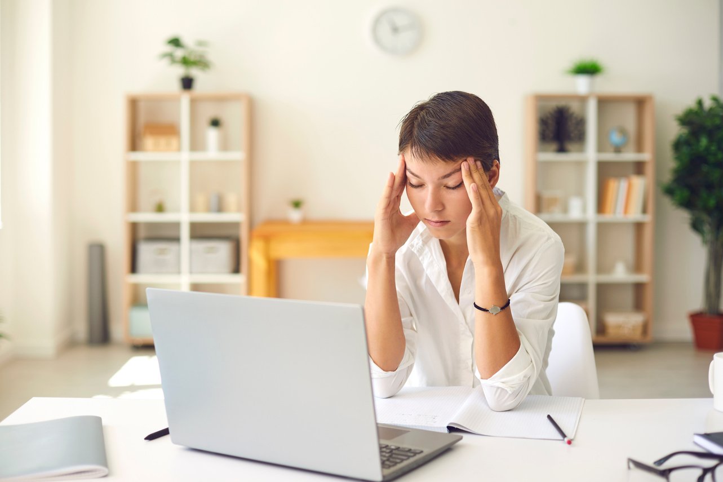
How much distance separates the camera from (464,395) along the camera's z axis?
1.44 m

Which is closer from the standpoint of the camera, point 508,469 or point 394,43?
point 508,469

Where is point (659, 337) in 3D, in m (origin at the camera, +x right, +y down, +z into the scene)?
(2.06, 0.67, 5.11)

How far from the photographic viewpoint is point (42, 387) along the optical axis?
12.6ft

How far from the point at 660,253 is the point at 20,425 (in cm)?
472

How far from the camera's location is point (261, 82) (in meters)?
4.91

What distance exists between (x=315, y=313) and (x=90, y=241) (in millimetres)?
4396

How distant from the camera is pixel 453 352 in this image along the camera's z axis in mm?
1667

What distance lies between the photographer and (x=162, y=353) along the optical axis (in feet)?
3.68

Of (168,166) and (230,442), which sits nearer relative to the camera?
(230,442)

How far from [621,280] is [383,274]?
3.65 metres

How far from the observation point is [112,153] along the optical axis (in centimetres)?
495

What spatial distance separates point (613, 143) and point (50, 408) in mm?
4289

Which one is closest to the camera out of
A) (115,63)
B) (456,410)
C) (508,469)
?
(508,469)

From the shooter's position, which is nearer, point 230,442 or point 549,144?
point 230,442

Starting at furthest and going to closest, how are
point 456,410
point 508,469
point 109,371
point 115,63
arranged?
point 115,63 → point 109,371 → point 456,410 → point 508,469

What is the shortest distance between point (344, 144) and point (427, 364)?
133 inches

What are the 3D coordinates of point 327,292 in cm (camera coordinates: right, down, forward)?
(-24, 36, 509)

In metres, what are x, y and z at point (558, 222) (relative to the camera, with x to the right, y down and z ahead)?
(1.35, -0.13, 5.04)

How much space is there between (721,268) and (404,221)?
3.85 meters

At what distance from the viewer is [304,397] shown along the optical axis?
1.01m

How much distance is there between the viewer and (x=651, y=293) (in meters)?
4.82

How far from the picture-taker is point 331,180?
4965 mm
